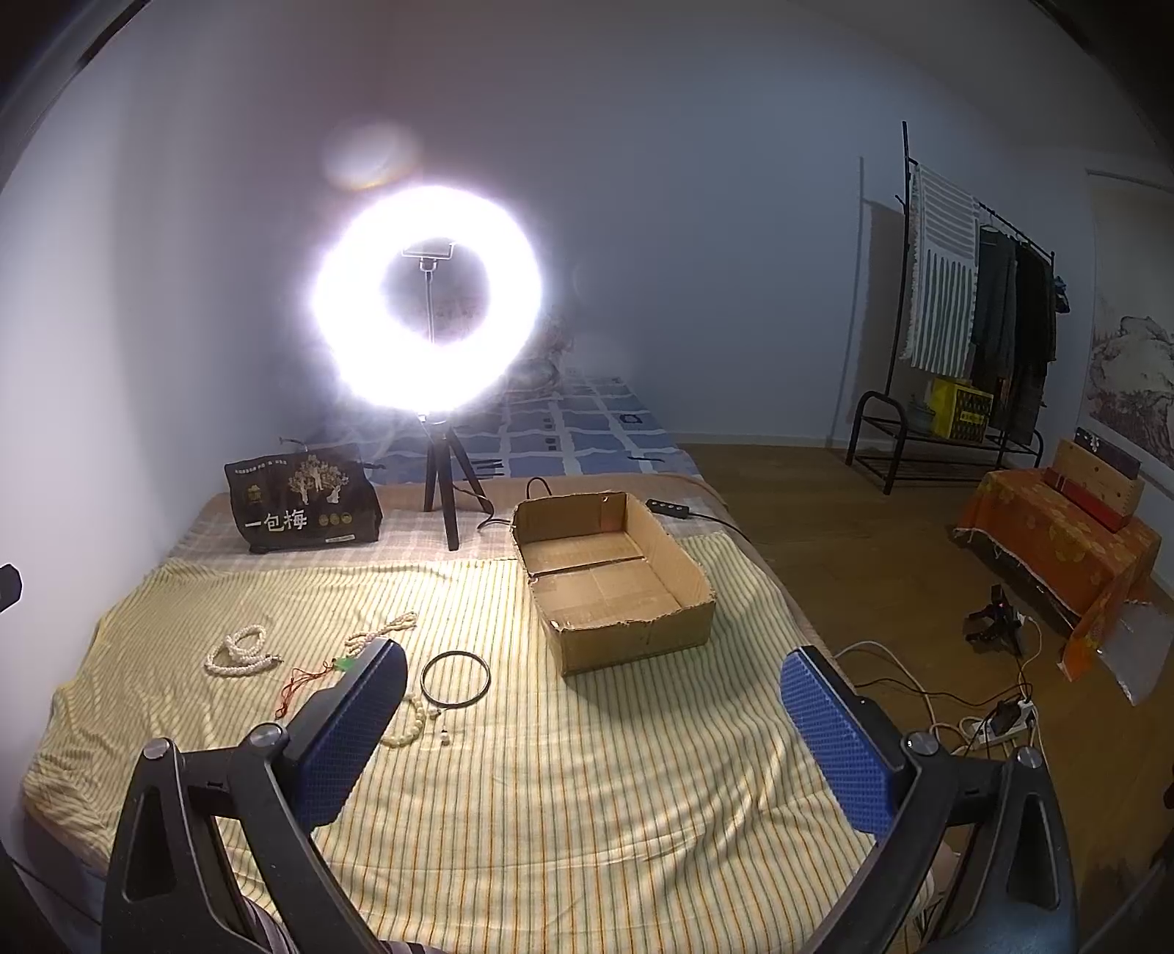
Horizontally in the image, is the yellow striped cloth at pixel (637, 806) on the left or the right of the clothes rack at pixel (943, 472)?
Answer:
Left.
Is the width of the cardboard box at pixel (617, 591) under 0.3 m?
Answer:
Yep.
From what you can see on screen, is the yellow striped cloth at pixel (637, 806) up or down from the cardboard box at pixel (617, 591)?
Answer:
Down.
